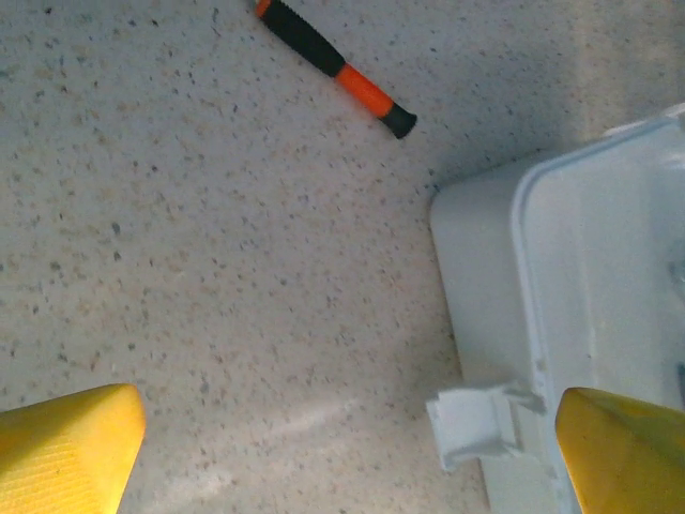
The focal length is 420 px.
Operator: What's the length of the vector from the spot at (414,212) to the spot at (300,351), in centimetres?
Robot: Close to 10.3 centimetres.
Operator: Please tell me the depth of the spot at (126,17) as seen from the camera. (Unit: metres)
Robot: 0.167 metres from the camera.
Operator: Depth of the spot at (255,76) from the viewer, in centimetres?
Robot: Looks like 19.4 centimetres.
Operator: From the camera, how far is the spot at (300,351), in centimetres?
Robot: 21.9 centimetres from the camera.
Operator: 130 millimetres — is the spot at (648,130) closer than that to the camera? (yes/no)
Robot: No
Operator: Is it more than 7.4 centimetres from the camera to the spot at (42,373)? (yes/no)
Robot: Yes
